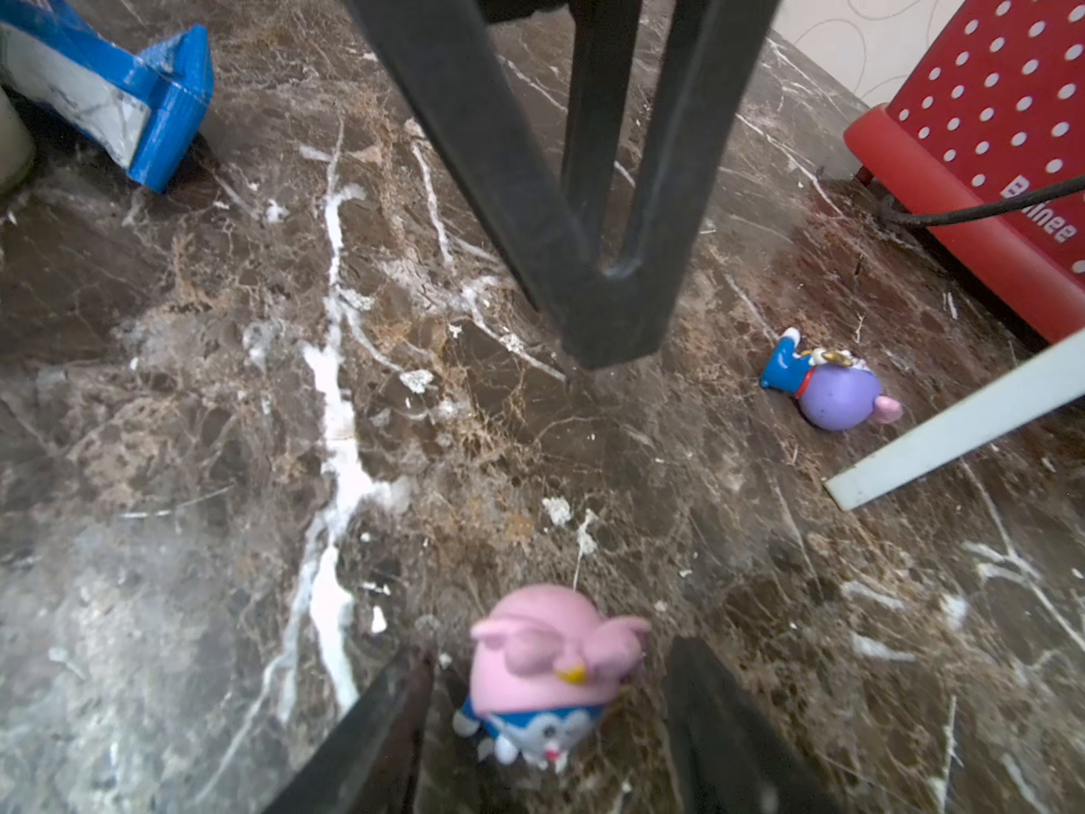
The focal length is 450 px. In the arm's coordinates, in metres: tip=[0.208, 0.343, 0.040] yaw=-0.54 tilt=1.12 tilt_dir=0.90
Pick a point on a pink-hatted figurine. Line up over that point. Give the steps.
Pink-hatted figurine: at (555, 659)
Spot straight below the gripper: (554, 662)
Gap right in the image ≈ -0.003 m
Gap up in the image ≈ -0.001 m
Image right, in the arm's axes = (cos(yaw), sin(yaw)) = (cos(-0.54), sin(-0.54)) = (0.858, -0.514)
Image up, in the arm's axes = (-sin(yaw), cos(yaw)) = (0.514, 0.858)
Move = gap right × image right + gap up × image up = -0.003 × (0.858, -0.514) + (-0.001) × (0.514, 0.858) = (-0.003, 0.001) m
Goal = tip + move = (0.208, 0.343) + (-0.003, 0.001) = (0.205, 0.344) m
Distance to move = √((-0.003)² + 0.001²) = 0.003 m
Already lined up (within 0.02 m)? 0.003 < 0.02, so yes
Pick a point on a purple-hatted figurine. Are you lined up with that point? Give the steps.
Purple-hatted figurine: at (831, 382)
Spot straight below the gripper: (554, 662)
Gap right in the image ≈ 0.112 m
Gap up in the image ≈ 0.096 m
Image right, in the arm's axes = (cos(yaw), sin(yaw)) = (cos(-0.54), sin(-0.54)) = (0.858, -0.514)
Image up, in the arm's axes = (-sin(yaw), cos(yaw)) = (0.514, 0.858)
Move = gap right × image right + gap up × image up = 0.112 × (0.858, -0.514) + 0.096 × (0.514, 0.858) = (0.145, 0.025) m
Goal = tip + move = (0.208, 0.343) + (0.145, 0.025) = (0.353, 0.368) m
Distance to move = √(0.145² + 0.025²) = 0.147 m
Lined up (within 0.02 m)? 0.147 ≥ 0.02, so no
